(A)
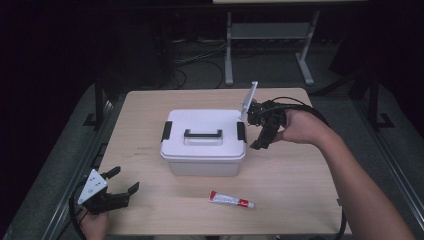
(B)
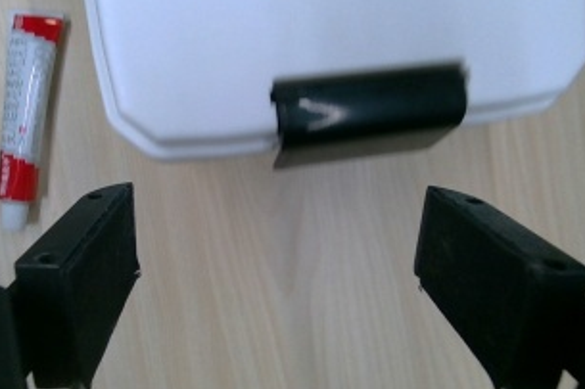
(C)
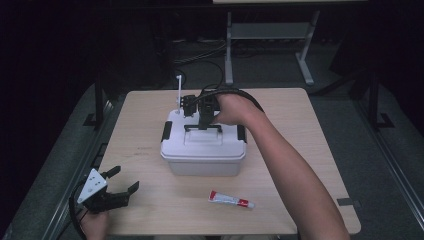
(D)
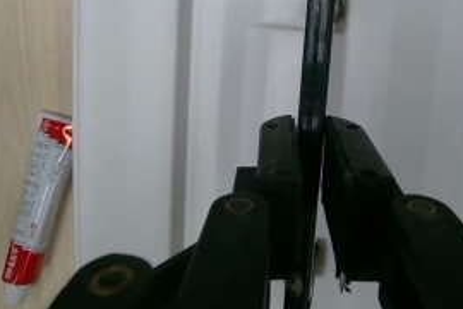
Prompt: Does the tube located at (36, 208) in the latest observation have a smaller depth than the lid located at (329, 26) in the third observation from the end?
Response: nope

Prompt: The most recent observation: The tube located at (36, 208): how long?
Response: ~5.2 inches

